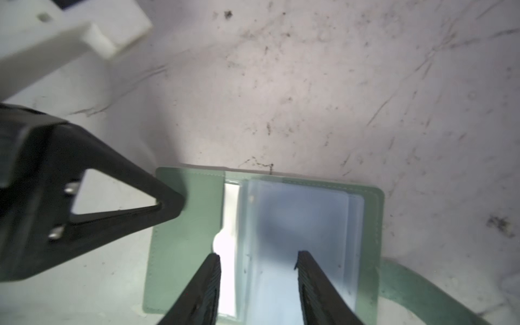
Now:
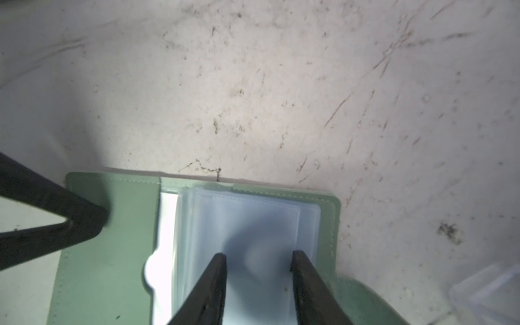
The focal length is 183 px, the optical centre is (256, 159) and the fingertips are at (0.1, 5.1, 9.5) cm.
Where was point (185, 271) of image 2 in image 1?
[245, 247]
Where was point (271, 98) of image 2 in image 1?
[316, 103]
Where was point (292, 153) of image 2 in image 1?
[336, 150]
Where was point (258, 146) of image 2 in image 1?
[305, 144]
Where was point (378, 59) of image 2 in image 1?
[420, 62]
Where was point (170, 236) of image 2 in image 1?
[232, 219]
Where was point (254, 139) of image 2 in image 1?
[302, 138]
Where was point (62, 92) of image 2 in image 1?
[151, 106]
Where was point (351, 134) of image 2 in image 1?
[393, 132]
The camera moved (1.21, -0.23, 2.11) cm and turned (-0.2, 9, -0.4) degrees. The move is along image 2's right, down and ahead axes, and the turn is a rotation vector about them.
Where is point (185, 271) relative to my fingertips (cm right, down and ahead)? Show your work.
Match in image 1: (245, 247)
Lens distortion: small
Without the rotation = (245, 247) rotated by (0.2, -9, 0.4) degrees = (215, 248)
Shift in x = 215 - 185 = 30 px
Pixels from centre = 215 - 256 = -41 px
Depth = (focal length * move right - pixels from centre * move ahead) / shift = (183 * 1.21 - (-41) * 2.11) / 30 = (221.43 - (-86.51)) / 30 = 307.94 / 30 = 10.3 cm
Right of the camera ~ -4.0 cm
Down from the camera ~ 5.9 cm
From the fingertips = (right, down, depth) - fingertips = (-4.0, 5.9, 10.3) - (0.1, 5.1, 9.5) = (-4.1, 0.8, 0.8) cm
Between the fingers? maybe
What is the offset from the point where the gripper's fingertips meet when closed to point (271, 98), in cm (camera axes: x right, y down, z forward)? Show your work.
Match in image 1: (316, 103)
Lens distortion: small
Without the rotation = (316, 103) rotated by (0.2, -9, 0.4) degrees = (286, 105)
Shift in x = 286 - 271 = 15 px
Pixels from centre = 286 - 256 = 30 px
Depth = (focal length * move right - pixels from centre * move ahead) / shift = (183 * 1.21 - 30 * 2.11) / 15 = (221.43 - 63.3) / 15 = 158.13 / 15 = 10.5 cm
Right of the camera ~ 0.8 cm
Down from the camera ~ -3.2 cm
From the fingertips = (right, down, depth) - fingertips = (0.8, -3.2, 10.5) - (0.1, 5.1, 9.5) = (0.7, -8.3, 1.0) cm
Between the fingers? no
